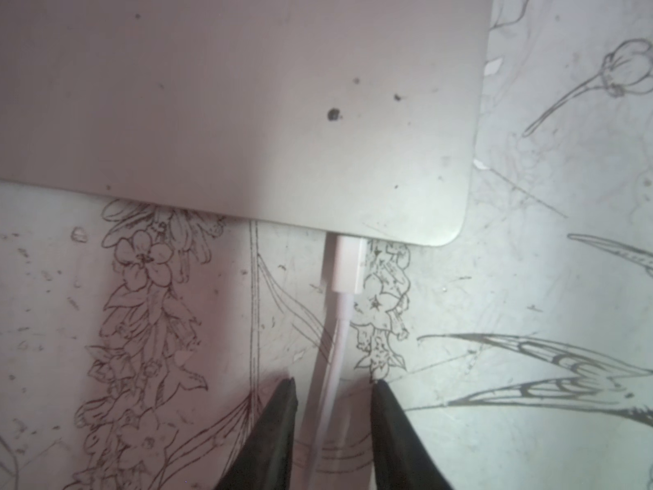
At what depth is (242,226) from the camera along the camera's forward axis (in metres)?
0.100

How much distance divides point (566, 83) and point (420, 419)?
12.4cm

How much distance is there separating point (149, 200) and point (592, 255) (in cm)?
15.2

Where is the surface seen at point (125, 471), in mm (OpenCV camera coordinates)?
(-72, 76, 101)

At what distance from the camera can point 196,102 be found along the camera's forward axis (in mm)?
90

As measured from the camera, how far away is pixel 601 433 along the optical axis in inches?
3.65

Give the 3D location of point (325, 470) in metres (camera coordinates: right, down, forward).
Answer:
(0.000, 0.074, 0.097)

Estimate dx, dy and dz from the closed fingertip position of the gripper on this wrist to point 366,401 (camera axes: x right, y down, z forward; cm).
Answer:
(1.1, 0.2, 0.1)

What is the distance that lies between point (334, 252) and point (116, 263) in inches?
3.12

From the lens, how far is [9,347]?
4.10 inches

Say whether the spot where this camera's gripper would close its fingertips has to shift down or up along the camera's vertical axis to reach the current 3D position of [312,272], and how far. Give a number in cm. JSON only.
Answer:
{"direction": "up", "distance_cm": 4.0}

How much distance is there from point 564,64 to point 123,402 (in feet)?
0.642

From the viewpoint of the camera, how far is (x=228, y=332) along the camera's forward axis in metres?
0.100

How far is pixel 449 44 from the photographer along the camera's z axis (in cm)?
8.5

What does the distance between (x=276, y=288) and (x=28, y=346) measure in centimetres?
9.3

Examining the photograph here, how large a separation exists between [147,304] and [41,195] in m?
0.056

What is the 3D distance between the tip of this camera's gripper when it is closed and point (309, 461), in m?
0.024

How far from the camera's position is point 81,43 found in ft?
0.304

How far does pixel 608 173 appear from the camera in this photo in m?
0.094

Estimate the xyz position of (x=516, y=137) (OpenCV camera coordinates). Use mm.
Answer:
(69, -36, 96)

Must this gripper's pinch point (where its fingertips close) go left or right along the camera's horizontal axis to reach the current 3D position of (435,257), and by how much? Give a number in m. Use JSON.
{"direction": "right", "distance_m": 0.036}

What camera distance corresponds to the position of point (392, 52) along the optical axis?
86mm
